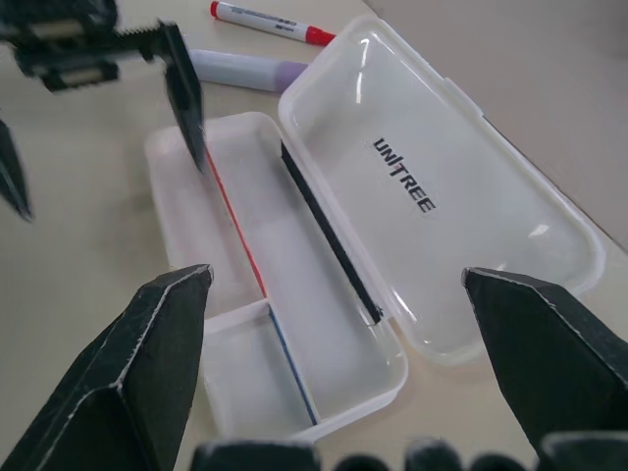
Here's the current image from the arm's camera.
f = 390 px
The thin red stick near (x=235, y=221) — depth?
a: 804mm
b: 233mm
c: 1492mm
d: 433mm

b: 233mm

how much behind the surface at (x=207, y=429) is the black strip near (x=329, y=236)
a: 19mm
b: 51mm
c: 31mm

b: 51mm

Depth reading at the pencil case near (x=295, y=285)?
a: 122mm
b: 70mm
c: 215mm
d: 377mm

c: 215mm

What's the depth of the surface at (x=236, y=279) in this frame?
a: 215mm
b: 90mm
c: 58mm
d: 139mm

a: 215mm

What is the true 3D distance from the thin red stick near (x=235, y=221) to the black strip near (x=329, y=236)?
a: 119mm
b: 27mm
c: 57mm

c: 57mm

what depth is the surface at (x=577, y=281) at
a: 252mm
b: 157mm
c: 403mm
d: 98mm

b: 157mm

